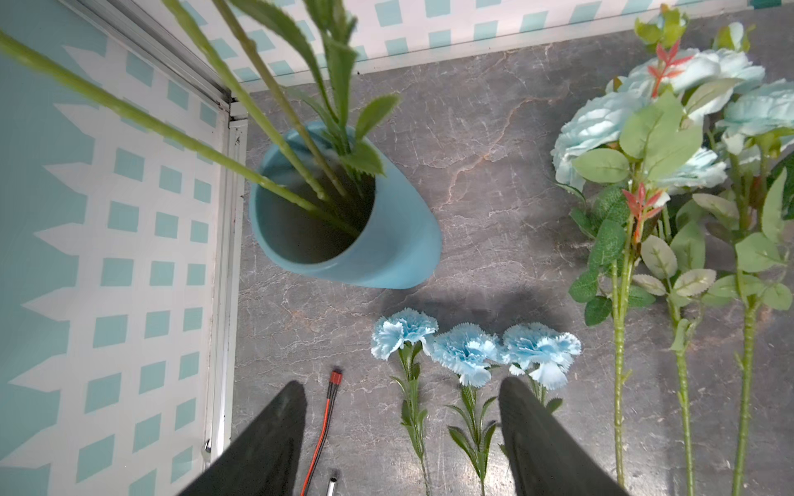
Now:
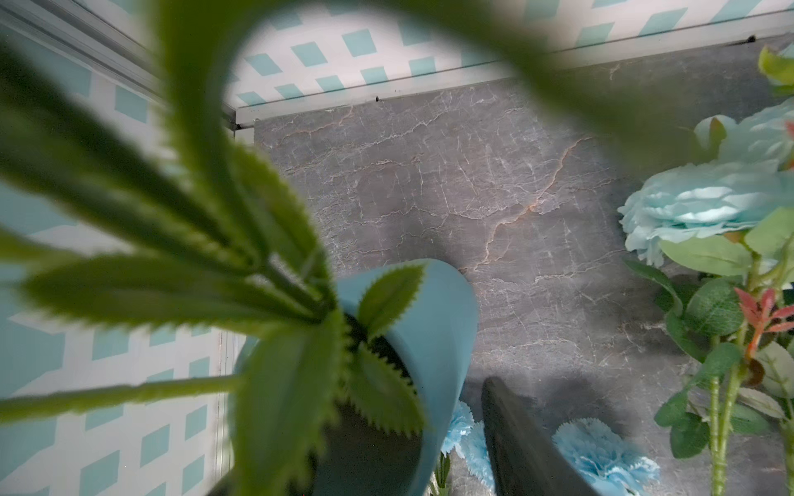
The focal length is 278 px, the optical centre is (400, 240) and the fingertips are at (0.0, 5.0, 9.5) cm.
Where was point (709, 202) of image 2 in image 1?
[596, 121]
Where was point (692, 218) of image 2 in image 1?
[587, 134]
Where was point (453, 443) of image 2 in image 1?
[418, 336]
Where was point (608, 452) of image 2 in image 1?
[541, 333]
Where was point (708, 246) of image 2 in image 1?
[601, 158]
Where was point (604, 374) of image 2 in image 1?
[544, 286]
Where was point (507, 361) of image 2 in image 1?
[467, 282]
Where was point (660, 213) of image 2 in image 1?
[569, 136]
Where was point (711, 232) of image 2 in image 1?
[599, 143]
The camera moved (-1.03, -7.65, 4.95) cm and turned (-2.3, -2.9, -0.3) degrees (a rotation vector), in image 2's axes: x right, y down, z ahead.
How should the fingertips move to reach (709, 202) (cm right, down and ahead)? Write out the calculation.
Same point in image 1: (596, 121)
Lens distortion: small
Corrected for the turn = (596, 121) rotated by (2.3, 2.9, 0.3) degrees = (623, 104)
Parallax in y = 104 - 202 = -98 px
Pixels from centre = 104 - 240 = -136 px
Depth = (focal length · move down - pixels from centre · move ahead) / parallax = (278 · (-7.65) - (-136) · 4.95) / (-98) = (-2126.7 - (-673.2)) / (-98) = -1453.5 / (-98) = 14.8 cm
Right of the camera = (x - centre x) · depth / focal length = (709 - 400) · 14.8 / 278 = 16.5 cm
Down from the camera = (y - centre y) · depth / focal length = (202 - 240) · 14.8 / 278 = -2.0 cm
From the fingertips = (right, down, depth) - fingertips = (16.5, -2.0, 14.8) - (0.0, 5.0, 9.5) = (16.5, -7.0, 5.3) cm
Between the fingers? no
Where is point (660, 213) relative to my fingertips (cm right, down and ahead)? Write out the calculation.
Same point in image 1: (569, 136)
Lens distortion: small, but non-square pixels can throw off triangulation
Estimated depth ≈ 18.3 cm
Right of the camera = (x - centre x) · depth / focal length = (660 - 400) · 18.3 / 278 = 17.1 cm
Down from the camera = (y - centre y) · depth / focal length = (213 - 240) · 18.3 / 278 = -1.8 cm
From the fingertips = (right, down, depth) - fingertips = (17.1, -1.8, 18.3) - (0.0, 5.0, 9.5) = (17.1, -6.8, 8.8) cm
Between the fingers? no
